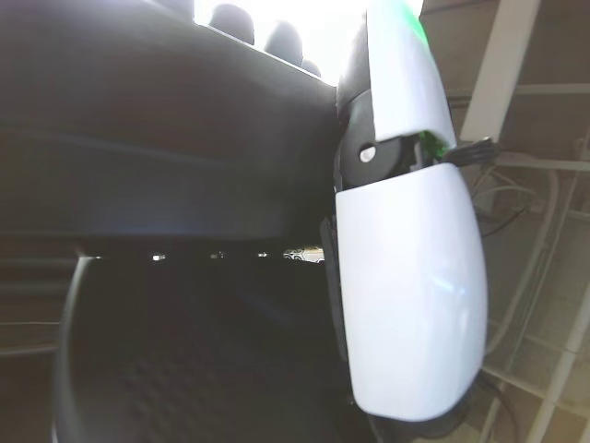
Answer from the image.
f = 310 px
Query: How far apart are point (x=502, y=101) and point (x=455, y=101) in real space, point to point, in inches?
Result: 9.7 inches
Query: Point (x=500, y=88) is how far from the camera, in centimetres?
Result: I'd estimate 166.6 centimetres.
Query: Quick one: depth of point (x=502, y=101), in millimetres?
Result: About 1671 millimetres.
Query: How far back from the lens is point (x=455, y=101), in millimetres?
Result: 1800 millimetres or so.
